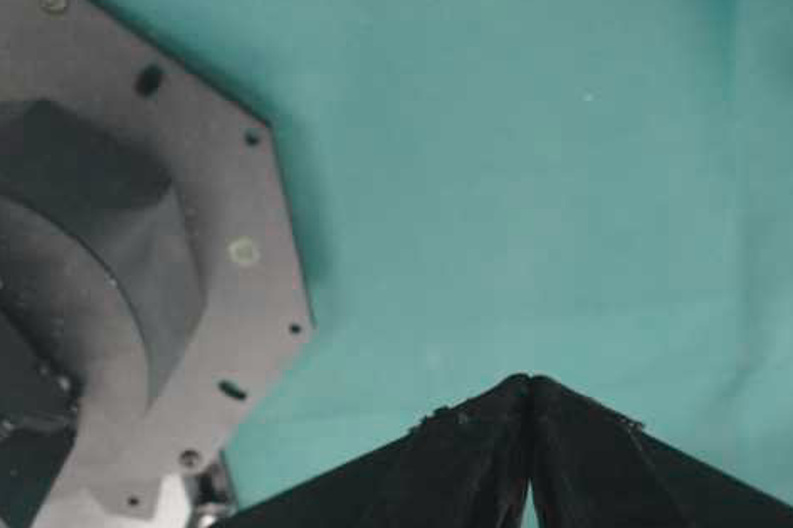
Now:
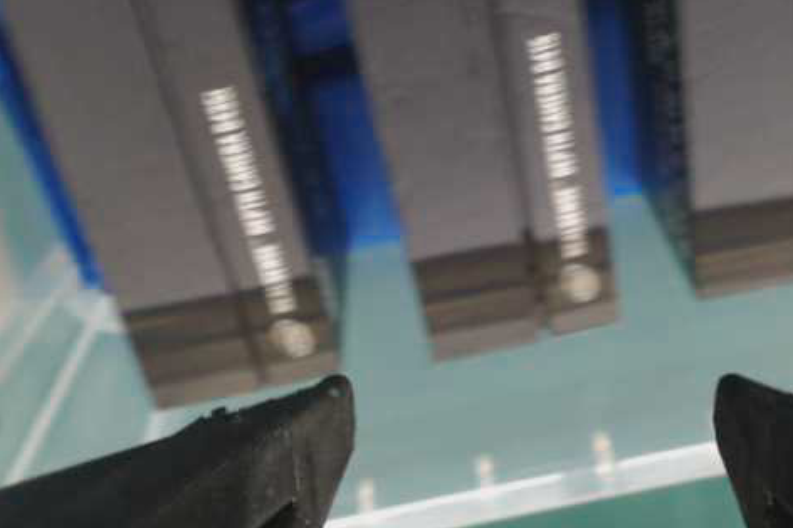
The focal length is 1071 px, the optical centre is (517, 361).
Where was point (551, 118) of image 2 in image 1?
out of view
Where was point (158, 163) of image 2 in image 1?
out of view
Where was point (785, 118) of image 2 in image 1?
out of view
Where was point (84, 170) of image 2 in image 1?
out of view
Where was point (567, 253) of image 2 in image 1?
out of view
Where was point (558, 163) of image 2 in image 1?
out of view
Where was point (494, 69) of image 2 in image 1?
out of view
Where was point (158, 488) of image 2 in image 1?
on the gripper
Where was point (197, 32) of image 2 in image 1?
out of view
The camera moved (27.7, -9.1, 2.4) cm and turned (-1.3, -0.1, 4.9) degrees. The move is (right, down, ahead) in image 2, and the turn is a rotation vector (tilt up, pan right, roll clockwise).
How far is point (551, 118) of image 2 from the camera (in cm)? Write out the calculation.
Match in image 1: out of view, so can't triangulate
Depth ≈ 27.2 cm
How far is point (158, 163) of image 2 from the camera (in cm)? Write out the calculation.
Match in image 1: out of view, so can't triangulate
Depth ≈ 26.7 cm
